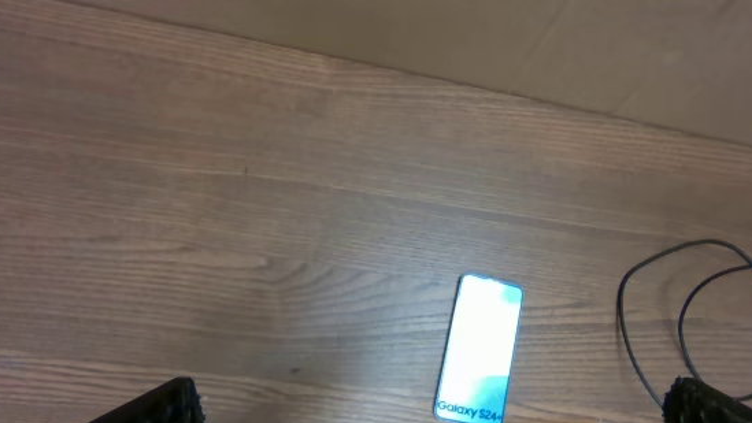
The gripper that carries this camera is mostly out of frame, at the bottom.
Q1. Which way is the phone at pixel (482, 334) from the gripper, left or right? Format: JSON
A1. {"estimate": "right"}

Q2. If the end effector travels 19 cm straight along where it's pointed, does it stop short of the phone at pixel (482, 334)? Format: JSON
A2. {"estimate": true}

